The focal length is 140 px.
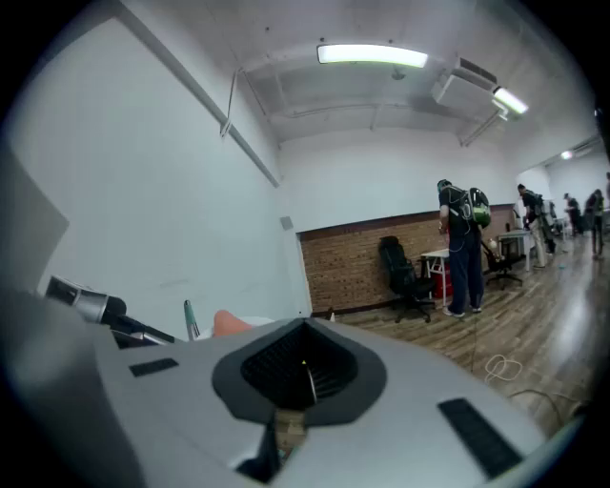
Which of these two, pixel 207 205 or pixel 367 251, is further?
pixel 367 251

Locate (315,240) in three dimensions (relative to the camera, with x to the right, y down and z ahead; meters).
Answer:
(0.172, -0.090, 2.281)

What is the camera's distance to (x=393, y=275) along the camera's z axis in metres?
1.720

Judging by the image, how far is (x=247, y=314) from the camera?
86.4 centimetres

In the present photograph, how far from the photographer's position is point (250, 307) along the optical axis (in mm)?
919

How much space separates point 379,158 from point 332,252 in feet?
5.778

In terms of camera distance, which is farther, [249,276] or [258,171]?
[258,171]

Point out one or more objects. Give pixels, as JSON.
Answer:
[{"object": "person", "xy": [463, 248]}]

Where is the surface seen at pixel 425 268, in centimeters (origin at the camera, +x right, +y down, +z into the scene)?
(175.6, 32.1, 172.7)

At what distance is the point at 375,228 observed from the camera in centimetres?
214.5

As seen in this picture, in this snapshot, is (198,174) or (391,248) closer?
(198,174)

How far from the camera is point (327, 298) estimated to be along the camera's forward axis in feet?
7.268

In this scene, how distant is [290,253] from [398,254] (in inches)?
64.65

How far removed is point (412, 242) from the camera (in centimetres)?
203.4

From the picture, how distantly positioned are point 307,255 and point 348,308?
1.080 meters

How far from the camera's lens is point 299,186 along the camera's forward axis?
2.166 metres

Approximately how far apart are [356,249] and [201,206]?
2061mm

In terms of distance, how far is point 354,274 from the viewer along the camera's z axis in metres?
2.165
